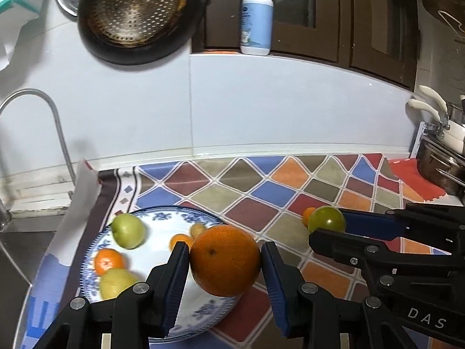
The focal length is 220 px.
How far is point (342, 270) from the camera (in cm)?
25.6
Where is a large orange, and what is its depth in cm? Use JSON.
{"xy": [225, 260], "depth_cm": 11.2}
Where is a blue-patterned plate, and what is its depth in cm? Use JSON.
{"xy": [205, 316], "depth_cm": 20.0}
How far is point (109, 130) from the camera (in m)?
0.38
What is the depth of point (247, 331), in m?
0.20
